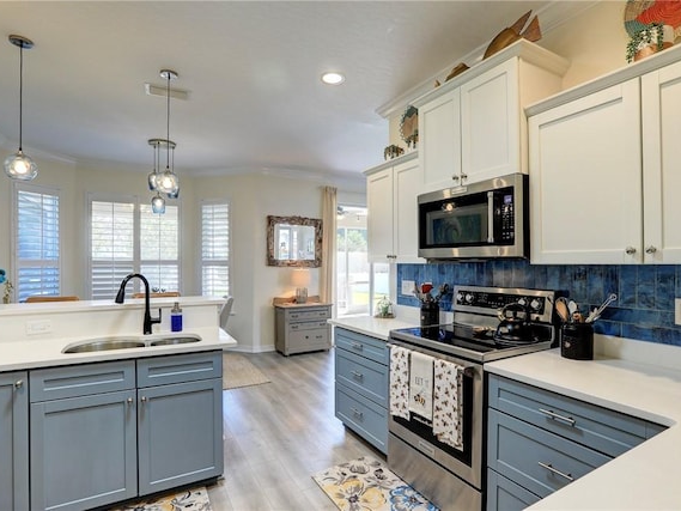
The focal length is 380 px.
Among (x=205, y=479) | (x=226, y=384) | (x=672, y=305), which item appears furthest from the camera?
(x=226, y=384)

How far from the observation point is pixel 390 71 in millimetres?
2795

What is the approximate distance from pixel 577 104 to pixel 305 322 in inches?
176

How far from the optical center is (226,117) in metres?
3.76

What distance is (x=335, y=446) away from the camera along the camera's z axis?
284cm

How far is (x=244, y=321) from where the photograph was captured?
5710mm

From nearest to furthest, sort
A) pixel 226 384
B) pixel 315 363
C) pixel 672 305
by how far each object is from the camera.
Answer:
pixel 672 305
pixel 226 384
pixel 315 363

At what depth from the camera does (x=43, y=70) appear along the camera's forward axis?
2843 millimetres

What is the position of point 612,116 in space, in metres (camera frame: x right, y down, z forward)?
(1.17, -0.60, 1.63)

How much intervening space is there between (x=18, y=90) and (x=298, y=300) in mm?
3845

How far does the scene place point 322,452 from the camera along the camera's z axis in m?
2.76

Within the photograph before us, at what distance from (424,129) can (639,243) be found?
143 cm

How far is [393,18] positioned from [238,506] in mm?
2926

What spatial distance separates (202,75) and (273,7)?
104 cm

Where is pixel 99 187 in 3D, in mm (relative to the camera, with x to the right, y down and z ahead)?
(-3410, -968, 5489)

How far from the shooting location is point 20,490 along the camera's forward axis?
190 cm

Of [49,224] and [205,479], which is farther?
[49,224]

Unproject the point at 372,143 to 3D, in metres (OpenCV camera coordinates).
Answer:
(0.39, -1.33, 4.52)

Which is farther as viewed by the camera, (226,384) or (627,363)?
(226,384)

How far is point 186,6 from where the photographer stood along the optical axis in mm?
2119

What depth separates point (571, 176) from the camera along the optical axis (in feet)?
5.86

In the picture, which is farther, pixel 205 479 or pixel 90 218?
pixel 90 218

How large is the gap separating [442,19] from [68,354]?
108 inches
